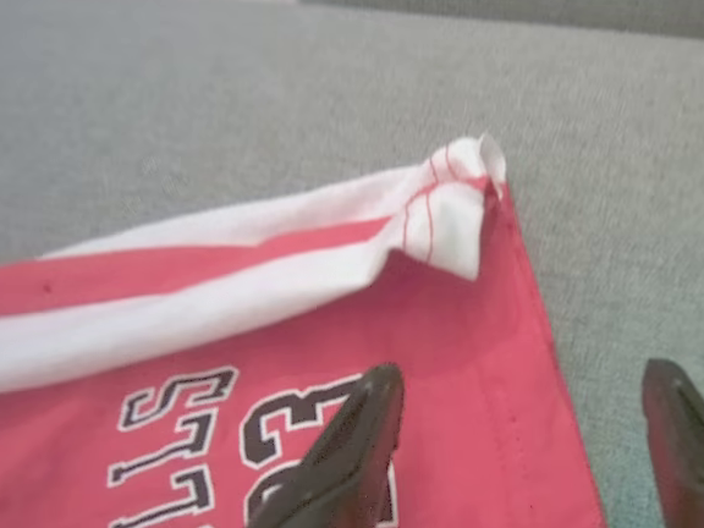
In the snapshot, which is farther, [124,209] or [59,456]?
[124,209]

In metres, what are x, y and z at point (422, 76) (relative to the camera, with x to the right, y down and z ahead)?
(0.026, -0.067, 0.224)

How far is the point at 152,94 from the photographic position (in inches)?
10.11

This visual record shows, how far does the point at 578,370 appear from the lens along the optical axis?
0.454 ft

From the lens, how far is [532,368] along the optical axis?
0.425 ft

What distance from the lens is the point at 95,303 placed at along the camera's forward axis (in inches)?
6.68

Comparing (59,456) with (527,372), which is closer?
(527,372)

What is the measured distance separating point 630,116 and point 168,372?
15.3 centimetres

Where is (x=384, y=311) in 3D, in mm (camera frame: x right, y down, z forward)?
(8, 11, 149)

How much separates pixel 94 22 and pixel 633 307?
26.4cm

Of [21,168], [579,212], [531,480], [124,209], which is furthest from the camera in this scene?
[21,168]

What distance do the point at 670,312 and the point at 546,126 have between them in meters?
0.079

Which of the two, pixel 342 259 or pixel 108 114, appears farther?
pixel 108 114

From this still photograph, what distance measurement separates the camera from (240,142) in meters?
0.225

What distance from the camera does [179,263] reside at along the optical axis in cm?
16.8

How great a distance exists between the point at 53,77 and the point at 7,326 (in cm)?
14.5

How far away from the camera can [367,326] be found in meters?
0.148

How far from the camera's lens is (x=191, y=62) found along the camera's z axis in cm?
26.4

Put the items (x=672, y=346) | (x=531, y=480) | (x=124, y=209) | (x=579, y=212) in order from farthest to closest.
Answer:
(x=124, y=209)
(x=579, y=212)
(x=672, y=346)
(x=531, y=480)

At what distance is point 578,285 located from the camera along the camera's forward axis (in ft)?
0.498

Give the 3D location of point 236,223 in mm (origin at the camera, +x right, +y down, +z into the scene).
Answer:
(-29, -10, 175)

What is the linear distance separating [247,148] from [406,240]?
10.5 centimetres

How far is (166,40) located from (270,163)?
3.91 inches
